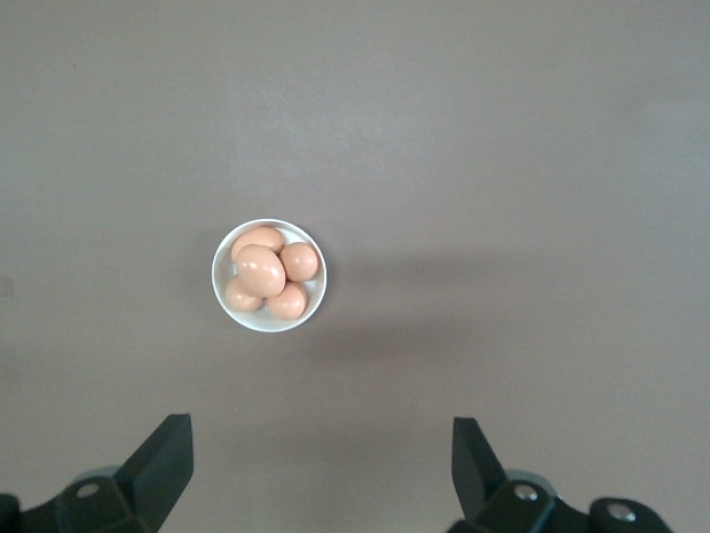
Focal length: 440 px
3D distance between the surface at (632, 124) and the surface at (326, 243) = 36.2 cm.
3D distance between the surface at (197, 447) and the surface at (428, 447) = 28.2 cm.
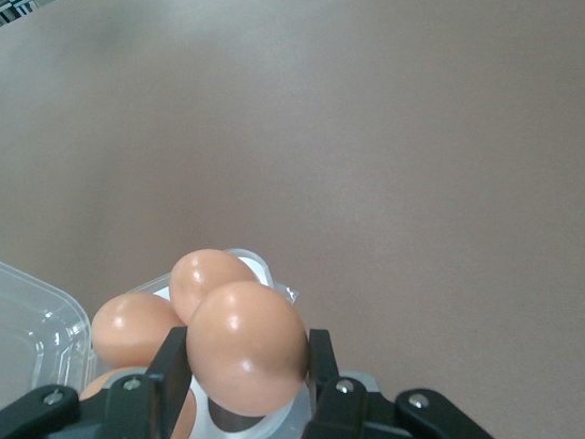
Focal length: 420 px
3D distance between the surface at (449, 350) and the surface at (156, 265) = 20.4 cm.
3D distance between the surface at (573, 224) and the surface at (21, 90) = 78.8 cm.
